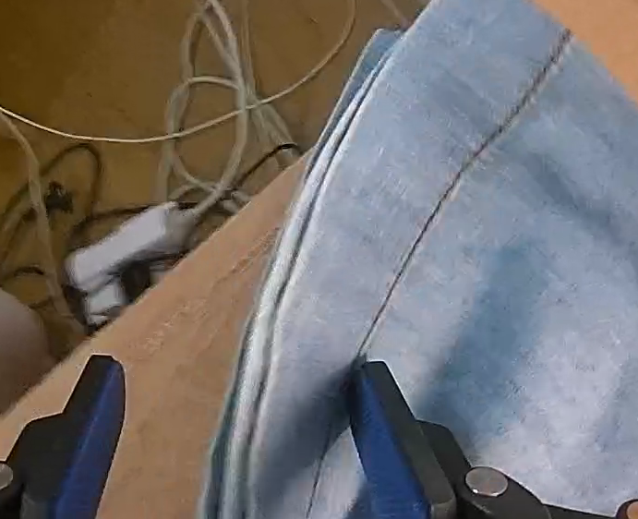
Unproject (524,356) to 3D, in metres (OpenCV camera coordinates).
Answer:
(0.053, 0.025, 0.138)

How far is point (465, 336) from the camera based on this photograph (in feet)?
0.456

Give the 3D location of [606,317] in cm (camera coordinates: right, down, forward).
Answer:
(7.7, 1.6, 13.9)

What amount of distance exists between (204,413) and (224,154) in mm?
445

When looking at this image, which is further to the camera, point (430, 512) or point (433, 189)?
point (433, 189)

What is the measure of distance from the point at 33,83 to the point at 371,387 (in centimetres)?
67.8

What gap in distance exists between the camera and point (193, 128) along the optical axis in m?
0.587

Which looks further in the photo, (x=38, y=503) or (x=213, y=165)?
(x=213, y=165)

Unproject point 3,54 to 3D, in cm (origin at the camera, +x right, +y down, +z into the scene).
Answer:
(-41.3, -27.0, 64.4)

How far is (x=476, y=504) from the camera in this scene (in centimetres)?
7.3

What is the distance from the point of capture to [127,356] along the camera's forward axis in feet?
0.571

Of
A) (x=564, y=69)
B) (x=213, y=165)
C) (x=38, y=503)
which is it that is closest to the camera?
(x=38, y=503)

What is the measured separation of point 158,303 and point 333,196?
0.077m

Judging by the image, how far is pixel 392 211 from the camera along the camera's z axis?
13.5cm

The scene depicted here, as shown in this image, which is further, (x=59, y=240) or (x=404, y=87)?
(x=59, y=240)

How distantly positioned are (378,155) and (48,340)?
19.72 inches

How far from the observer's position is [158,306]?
0.177m

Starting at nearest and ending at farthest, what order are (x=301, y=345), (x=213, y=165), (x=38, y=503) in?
1. (x=38, y=503)
2. (x=301, y=345)
3. (x=213, y=165)

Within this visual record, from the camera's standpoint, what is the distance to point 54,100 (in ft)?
2.031

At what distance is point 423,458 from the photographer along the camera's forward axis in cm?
8.6

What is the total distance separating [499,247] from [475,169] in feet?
0.067

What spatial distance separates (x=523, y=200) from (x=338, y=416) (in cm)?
7.2

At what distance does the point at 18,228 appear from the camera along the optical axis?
60.7 centimetres
